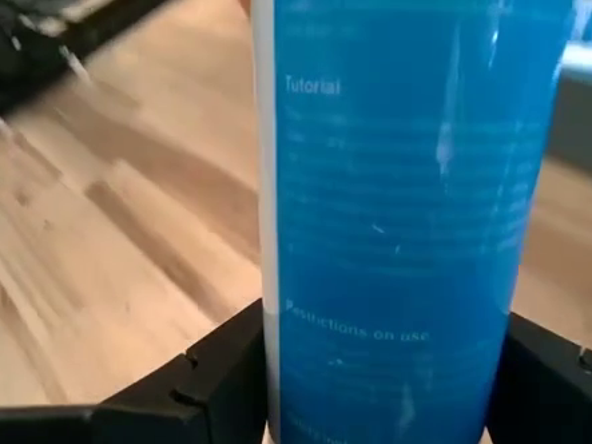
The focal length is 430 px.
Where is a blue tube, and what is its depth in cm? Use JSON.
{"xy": [408, 82], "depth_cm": 5.4}
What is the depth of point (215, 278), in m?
0.286
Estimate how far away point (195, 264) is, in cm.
29.6
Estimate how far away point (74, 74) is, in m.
0.512
